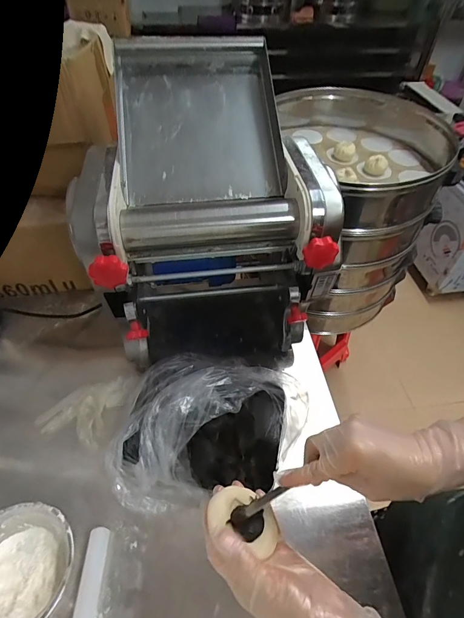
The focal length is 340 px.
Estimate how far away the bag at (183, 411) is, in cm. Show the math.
Edge pixels: (119, 435), (300, 433)
Real size ≈ 28.9 cm
Size in pixels = √((300 - 119)² + (435 - 433)²) = 181 px
Distance from the camera = focal length × real size / size in pixels = 340 × 28.9 / 181 = 54.3 cm
